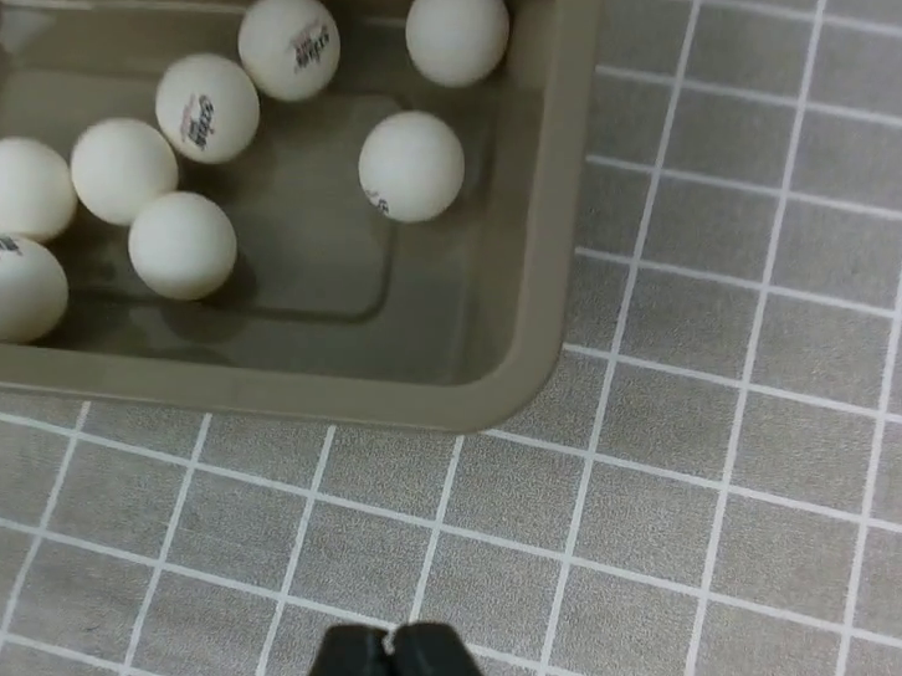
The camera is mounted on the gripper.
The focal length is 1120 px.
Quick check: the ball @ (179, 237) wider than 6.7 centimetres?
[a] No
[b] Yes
a
